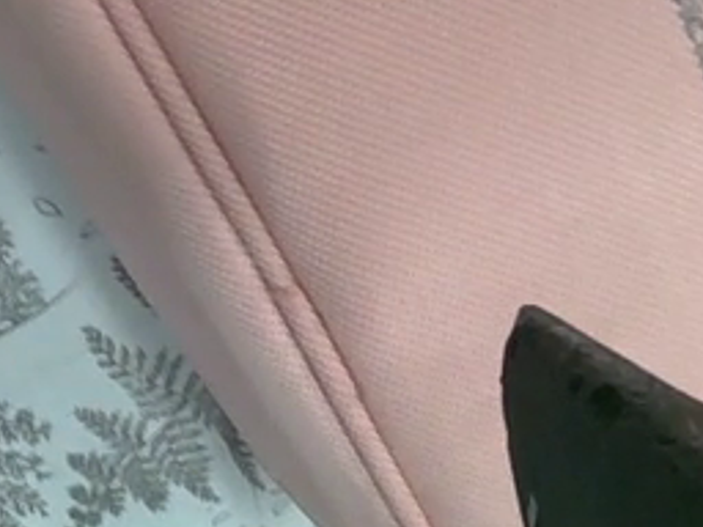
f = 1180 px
depth of the spot at pixel (602, 380): 119 mm
the spot at pixel (160, 520) distance from lens: 303 mm
the spot at pixel (443, 410) z-depth: 207 mm
distance camera to the spot at pixel (621, 1): 197 mm
depth reading for the spot at pixel (215, 377): 230 mm
